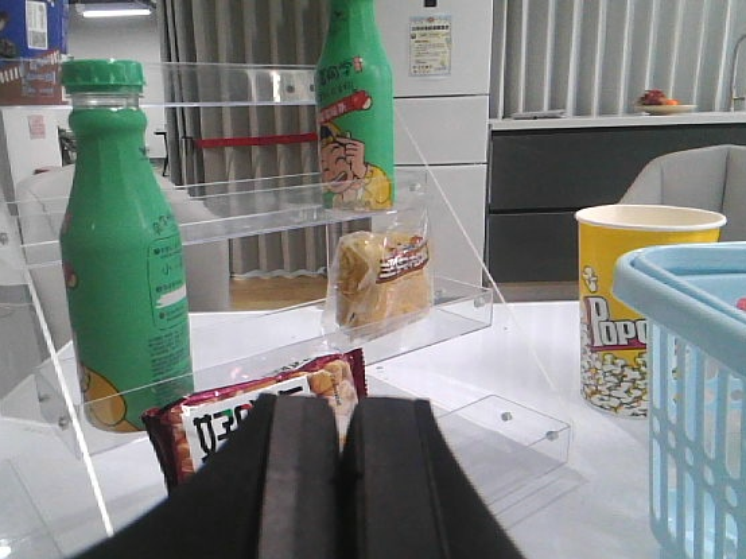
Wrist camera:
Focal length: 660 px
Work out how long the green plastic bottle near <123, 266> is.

7.8 in

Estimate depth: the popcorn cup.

21.8 in

